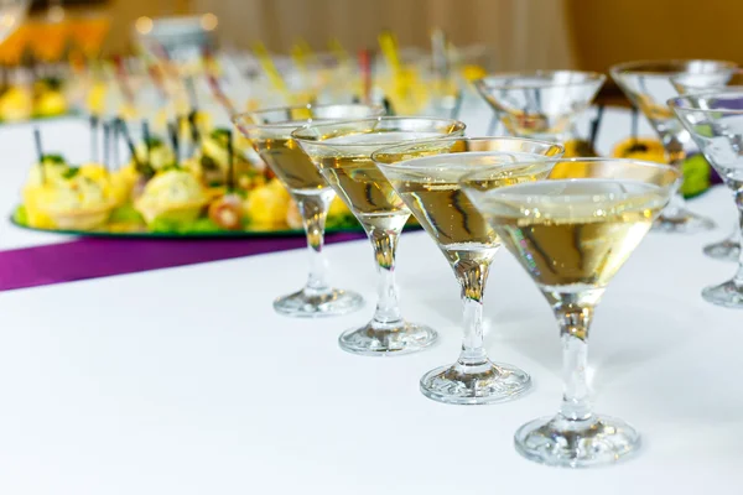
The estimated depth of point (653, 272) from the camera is 44.6 inches.
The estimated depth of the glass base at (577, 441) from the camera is 31.6 inches.
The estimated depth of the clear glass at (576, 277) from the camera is 30.8 inches.
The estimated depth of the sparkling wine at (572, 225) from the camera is 29.7 inches.
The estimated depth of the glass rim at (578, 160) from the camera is 32.9 inches.
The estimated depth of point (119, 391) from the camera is 36.6 inches.
